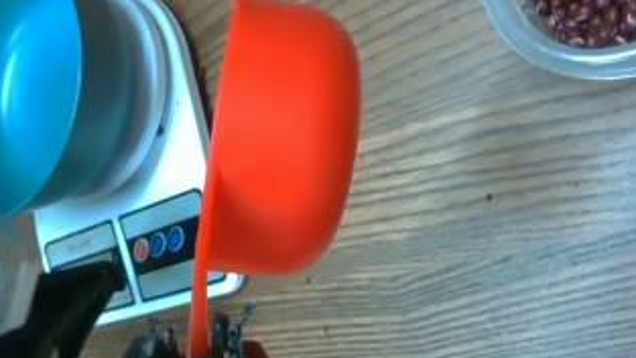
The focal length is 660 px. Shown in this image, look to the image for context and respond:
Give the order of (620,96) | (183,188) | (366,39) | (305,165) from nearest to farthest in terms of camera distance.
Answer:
(305,165)
(620,96)
(366,39)
(183,188)

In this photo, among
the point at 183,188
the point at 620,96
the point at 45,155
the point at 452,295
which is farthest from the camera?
the point at 45,155

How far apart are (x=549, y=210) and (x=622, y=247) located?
0.105ft

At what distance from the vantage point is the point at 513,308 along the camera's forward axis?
0.33m

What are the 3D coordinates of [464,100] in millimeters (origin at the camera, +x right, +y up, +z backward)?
(70, 39, -337)

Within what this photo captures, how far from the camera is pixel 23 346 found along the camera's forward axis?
281mm

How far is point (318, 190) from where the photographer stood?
11.5 centimetres

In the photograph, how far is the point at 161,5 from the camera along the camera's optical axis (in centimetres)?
40.2

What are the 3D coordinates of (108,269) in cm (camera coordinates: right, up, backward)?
(-11.4, -4.9, -34.9)

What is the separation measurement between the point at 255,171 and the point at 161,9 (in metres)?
0.32

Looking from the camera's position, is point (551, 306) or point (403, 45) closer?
point (551, 306)

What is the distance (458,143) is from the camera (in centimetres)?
33.9

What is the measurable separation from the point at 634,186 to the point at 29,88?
354 millimetres

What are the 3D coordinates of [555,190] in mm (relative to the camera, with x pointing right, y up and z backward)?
(106, -4, -319)

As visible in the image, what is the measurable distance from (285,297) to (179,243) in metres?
0.07

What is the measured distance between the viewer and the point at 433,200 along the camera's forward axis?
0.34m

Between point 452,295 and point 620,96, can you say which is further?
point 452,295

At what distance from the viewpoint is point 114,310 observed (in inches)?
16.39

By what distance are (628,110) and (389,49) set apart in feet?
0.38

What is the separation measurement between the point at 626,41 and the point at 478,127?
0.269ft

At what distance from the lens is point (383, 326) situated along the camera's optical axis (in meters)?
0.35

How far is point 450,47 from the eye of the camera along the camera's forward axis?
0.34 meters

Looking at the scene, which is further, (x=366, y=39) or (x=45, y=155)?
(x=45, y=155)
